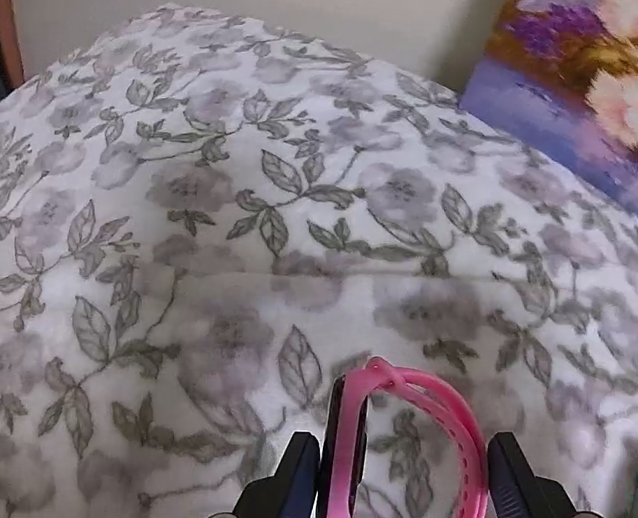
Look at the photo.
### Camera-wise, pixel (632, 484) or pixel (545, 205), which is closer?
Pixel (632, 484)

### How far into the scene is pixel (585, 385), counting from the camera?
25.1 cm

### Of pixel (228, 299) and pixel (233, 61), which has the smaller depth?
Pixel (228, 299)

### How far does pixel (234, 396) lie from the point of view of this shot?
24.0 cm

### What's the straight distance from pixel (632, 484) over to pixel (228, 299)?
30.8 cm

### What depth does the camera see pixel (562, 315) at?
28.4 cm

